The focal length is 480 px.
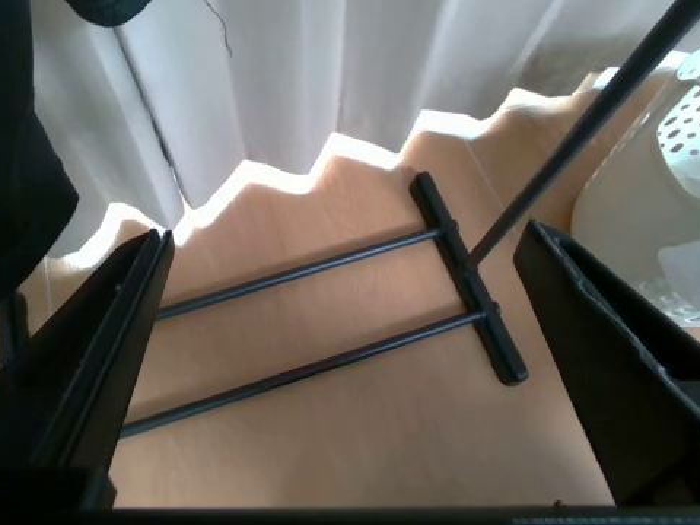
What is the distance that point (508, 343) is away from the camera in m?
0.797

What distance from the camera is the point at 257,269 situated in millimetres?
839

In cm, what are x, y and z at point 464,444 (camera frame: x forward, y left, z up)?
(75.3, -17.5, -28.0)

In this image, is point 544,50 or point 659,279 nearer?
point 659,279

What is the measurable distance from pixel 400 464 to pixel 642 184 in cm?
52.9

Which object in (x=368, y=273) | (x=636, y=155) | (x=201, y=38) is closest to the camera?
(x=201, y=38)

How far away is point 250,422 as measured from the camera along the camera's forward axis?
28.77 inches

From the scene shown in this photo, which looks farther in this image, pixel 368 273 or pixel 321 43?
pixel 368 273

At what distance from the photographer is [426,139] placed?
99.3 cm

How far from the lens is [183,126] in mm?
650

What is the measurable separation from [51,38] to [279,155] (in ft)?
1.406

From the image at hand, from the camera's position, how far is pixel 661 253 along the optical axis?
0.699m

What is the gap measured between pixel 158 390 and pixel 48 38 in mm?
516

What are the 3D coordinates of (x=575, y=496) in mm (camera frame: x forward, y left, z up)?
(744, -337, -352)

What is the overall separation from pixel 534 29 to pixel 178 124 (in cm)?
58.9

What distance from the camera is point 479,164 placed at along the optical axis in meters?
0.978

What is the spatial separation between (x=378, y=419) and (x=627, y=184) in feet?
1.664

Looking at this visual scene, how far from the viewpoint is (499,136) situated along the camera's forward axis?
101.4 centimetres

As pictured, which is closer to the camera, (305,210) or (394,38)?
(394,38)

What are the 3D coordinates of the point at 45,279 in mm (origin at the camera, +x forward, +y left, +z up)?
(803, 542, -30)

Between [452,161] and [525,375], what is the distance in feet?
1.427

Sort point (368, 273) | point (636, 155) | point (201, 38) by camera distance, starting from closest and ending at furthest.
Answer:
point (201, 38) < point (636, 155) < point (368, 273)

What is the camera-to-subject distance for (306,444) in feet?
2.388
